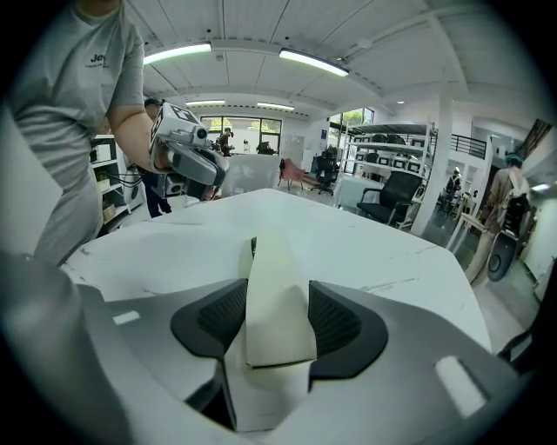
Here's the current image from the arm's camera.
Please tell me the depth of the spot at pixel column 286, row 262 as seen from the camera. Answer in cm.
Approximately 18.6cm.
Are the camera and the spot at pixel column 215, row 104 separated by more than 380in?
Nope.
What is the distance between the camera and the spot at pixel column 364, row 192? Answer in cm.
Approximately 157.0cm.
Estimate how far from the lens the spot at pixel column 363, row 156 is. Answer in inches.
Approximately 102.4in.
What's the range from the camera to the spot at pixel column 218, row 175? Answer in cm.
Approximately 15.2cm.
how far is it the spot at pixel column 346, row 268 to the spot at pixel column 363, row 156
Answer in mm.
Approximately 3412mm.
